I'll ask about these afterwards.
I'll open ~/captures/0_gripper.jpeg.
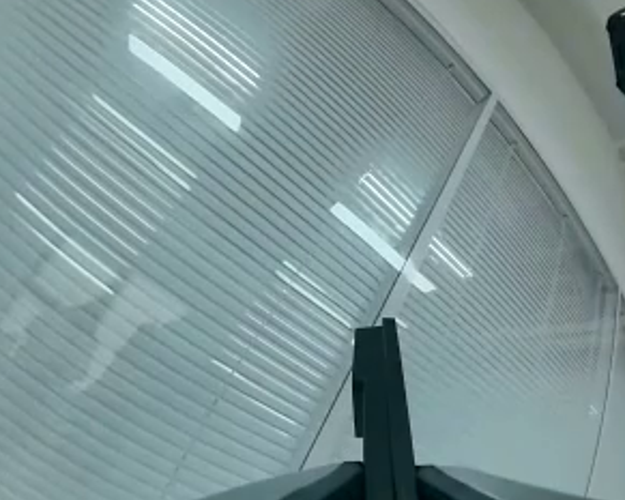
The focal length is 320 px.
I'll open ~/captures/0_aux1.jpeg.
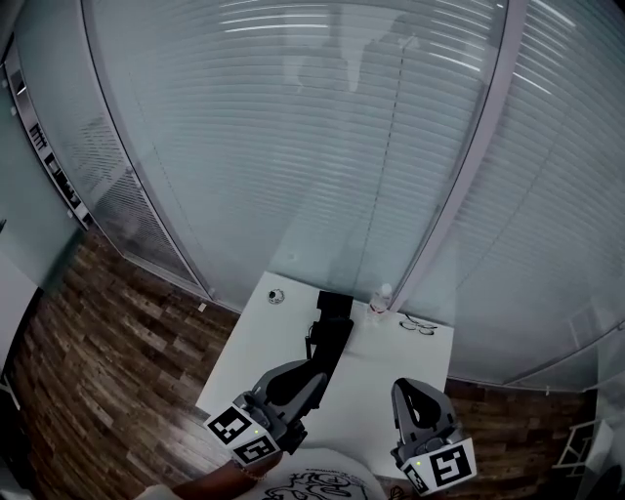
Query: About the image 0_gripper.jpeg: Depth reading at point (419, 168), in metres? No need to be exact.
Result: 0.77 m
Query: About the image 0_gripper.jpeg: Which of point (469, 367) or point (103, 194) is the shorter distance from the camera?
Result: point (103, 194)
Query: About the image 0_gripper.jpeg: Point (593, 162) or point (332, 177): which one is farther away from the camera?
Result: point (593, 162)
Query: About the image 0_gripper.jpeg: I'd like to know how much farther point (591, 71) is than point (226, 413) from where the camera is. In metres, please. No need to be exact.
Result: 1.10 m
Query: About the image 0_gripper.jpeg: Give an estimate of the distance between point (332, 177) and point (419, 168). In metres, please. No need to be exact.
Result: 0.25 m
